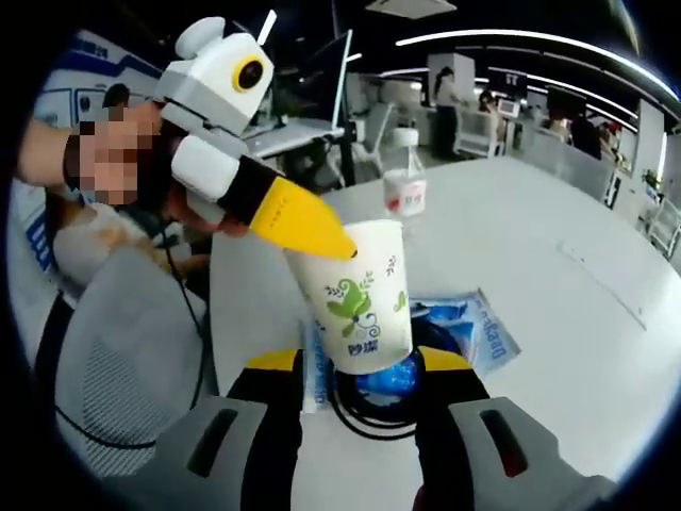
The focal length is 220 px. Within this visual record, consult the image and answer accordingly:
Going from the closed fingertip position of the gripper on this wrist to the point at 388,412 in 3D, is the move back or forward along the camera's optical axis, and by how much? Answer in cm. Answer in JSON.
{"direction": "forward", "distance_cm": 2.3}

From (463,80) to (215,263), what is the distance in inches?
152.12

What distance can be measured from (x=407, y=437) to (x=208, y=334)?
0.27 meters

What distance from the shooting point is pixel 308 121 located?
544mm

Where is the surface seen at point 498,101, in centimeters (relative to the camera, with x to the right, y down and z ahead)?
(209.3, -209.6, 216.6)

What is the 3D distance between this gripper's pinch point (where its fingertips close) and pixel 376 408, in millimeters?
83

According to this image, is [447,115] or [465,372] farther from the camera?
[447,115]

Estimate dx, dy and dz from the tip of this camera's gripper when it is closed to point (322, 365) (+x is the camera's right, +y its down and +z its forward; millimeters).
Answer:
(-37, 52, 60)

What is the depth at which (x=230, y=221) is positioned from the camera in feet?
0.38

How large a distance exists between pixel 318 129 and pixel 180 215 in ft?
1.38

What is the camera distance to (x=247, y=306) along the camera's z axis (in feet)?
0.91

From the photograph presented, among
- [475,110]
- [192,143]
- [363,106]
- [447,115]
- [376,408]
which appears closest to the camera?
[192,143]

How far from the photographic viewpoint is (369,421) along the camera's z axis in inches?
6.18

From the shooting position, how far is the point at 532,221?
373 mm

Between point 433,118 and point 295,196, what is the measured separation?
13.174 feet

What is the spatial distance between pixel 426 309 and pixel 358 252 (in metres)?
0.14

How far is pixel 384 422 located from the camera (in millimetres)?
145

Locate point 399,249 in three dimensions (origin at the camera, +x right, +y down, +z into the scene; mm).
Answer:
(27, 0, 121)

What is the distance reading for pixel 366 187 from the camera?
540 mm

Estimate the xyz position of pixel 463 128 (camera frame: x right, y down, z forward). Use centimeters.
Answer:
(126.6, -136.4, 205.0)

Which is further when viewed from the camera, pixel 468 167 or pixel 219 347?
pixel 468 167

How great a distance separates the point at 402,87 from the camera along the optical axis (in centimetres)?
340.2

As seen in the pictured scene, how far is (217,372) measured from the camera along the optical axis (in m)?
0.20

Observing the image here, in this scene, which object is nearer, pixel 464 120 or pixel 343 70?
pixel 343 70

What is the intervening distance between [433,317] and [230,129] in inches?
9.46

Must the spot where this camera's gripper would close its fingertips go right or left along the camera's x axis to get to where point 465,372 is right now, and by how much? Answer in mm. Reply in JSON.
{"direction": "right", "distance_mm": 36}

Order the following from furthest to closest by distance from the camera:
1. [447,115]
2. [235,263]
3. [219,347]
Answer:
[447,115] → [235,263] → [219,347]
